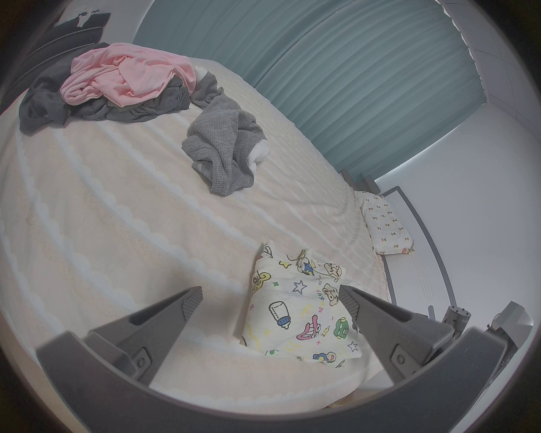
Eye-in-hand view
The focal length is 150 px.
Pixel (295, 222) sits 14.3 inches from the camera.
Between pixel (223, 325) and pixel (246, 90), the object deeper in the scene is pixel (246, 90).
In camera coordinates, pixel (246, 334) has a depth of 5.5 inches.
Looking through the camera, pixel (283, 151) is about 21.9 inches away.
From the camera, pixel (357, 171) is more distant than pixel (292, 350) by 54.2 inches.
